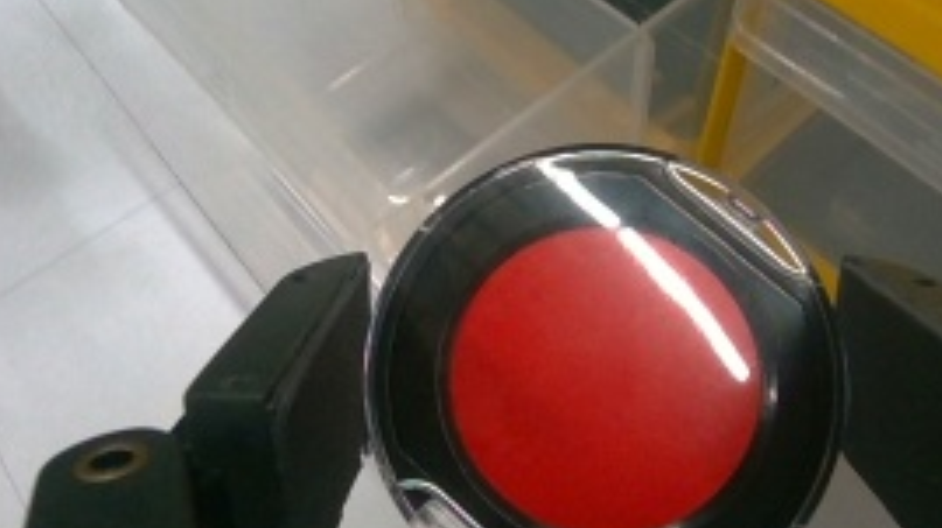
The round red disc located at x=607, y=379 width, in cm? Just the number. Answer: 3.3
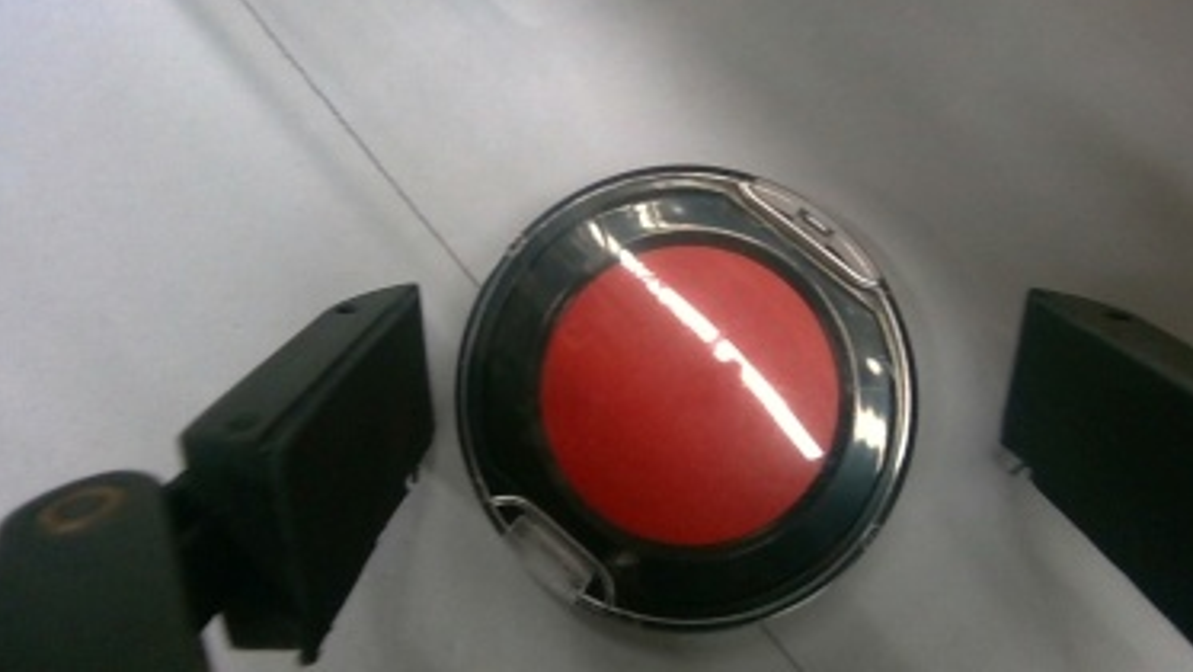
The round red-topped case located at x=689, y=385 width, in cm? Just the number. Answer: 6.2
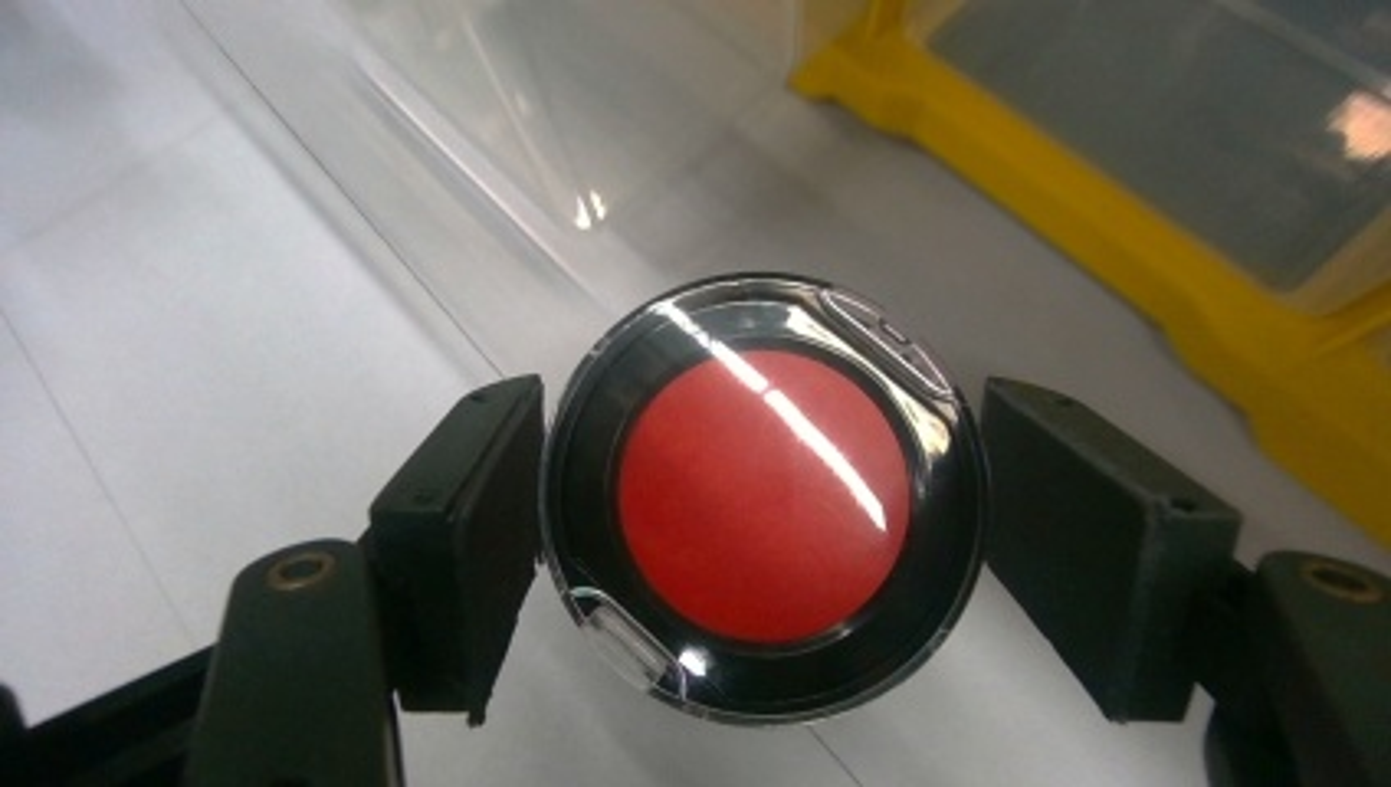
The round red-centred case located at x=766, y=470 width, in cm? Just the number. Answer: 5.1
